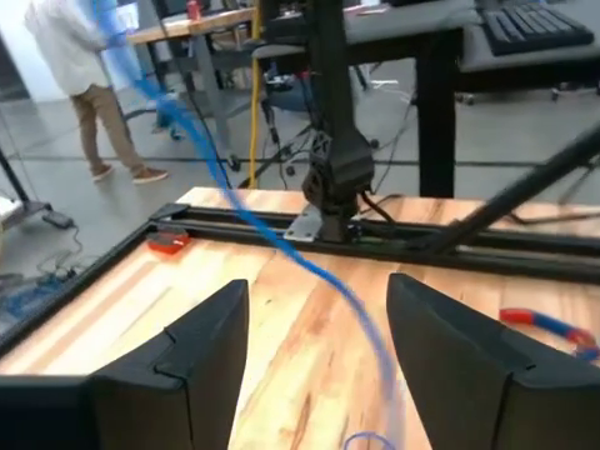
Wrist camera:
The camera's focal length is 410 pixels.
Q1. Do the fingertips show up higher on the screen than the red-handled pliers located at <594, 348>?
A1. yes

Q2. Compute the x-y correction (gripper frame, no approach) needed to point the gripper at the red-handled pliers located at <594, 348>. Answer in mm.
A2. 287 mm right, then 180 mm down

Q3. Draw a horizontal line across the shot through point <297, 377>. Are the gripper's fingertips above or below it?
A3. above

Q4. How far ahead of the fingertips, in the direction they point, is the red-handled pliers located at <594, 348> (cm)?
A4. 22.1 cm

